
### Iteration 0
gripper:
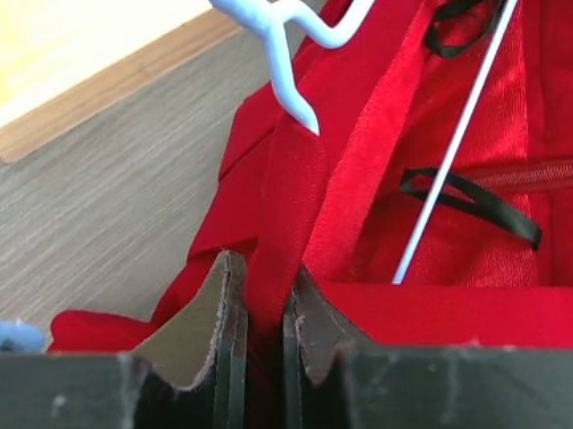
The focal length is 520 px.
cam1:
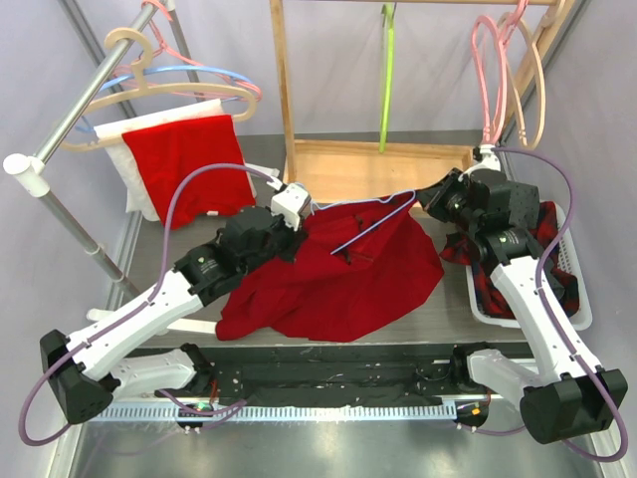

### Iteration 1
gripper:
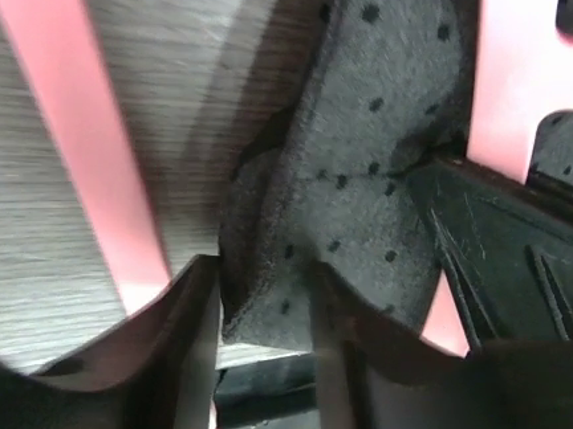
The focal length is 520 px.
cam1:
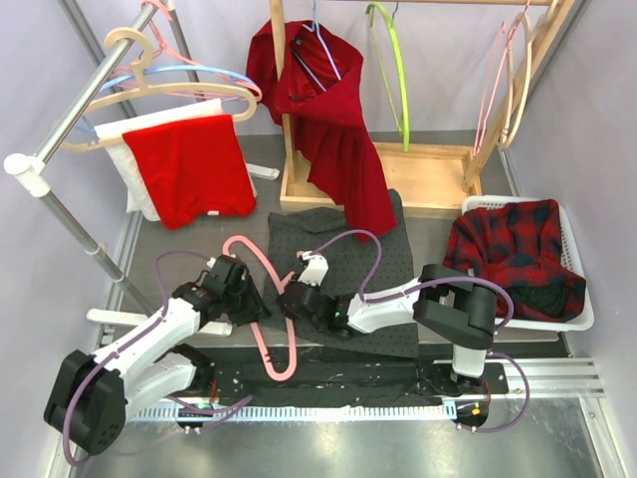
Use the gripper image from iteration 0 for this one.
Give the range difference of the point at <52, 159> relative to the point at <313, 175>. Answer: Approx. 294 millimeters.
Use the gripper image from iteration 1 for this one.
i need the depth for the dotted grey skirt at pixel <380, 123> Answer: Approx. 126 millimeters.
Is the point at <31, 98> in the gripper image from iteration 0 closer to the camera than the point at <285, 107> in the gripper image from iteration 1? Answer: No.
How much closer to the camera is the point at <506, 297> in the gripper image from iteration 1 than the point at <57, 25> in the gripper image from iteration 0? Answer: 294 millimeters.
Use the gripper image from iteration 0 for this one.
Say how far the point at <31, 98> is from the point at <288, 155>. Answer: Approx. 319 millimeters.
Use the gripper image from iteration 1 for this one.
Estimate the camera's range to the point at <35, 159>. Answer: Approx. 120 millimeters.
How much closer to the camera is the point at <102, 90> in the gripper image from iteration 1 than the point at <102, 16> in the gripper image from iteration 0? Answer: 324 millimeters.
